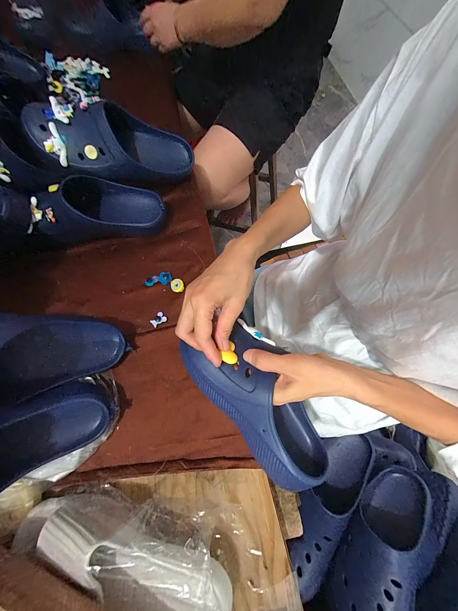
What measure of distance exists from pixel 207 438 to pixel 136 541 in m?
0.131

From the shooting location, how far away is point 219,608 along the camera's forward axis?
233mm

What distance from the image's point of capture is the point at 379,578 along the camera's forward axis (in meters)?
0.343

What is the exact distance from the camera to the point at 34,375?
0.309 m

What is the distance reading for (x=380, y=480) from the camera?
0.450 metres

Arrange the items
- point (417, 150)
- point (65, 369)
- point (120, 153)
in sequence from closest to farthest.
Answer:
point (417, 150), point (65, 369), point (120, 153)

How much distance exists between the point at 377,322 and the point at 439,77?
0.760 feet

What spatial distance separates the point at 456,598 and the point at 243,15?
3.718 ft

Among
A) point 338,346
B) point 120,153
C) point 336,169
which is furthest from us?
point 120,153

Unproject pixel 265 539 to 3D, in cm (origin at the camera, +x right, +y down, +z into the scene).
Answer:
(4.8, 31.1, 30.3)

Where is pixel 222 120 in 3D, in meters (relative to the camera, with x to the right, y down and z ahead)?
(-0.018, -0.495, 0.612)

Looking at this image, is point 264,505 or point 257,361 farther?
point 264,505

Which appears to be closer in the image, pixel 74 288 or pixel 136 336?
pixel 136 336

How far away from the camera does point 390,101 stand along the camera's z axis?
0.220m

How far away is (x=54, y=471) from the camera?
1.031ft

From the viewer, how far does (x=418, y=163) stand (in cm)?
21.7

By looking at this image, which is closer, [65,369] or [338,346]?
[65,369]

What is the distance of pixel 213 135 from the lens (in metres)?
0.611

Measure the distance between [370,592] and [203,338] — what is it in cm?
46.9

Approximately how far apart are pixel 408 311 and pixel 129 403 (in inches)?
15.66

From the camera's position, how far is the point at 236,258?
25.8 cm

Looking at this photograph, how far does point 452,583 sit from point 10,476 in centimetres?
66.4

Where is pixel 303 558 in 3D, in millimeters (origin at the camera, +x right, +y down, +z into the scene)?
(129, 440, 398)
